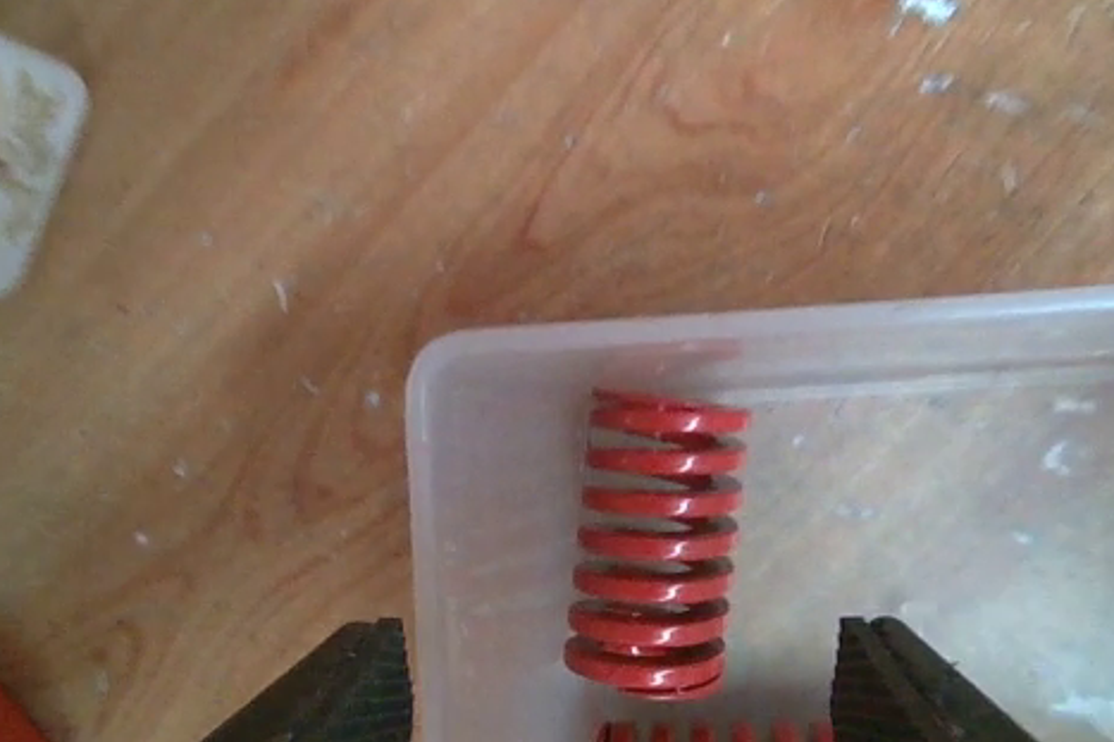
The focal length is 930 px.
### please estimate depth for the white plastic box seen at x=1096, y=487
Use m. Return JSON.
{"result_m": 0.178}

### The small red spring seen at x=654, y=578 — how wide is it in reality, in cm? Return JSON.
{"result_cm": 2.7}

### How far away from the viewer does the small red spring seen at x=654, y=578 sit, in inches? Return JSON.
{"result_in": 6.4}

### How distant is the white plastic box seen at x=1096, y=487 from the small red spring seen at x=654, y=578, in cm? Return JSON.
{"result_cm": 8.8}

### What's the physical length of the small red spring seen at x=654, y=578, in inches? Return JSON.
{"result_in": 2.0}

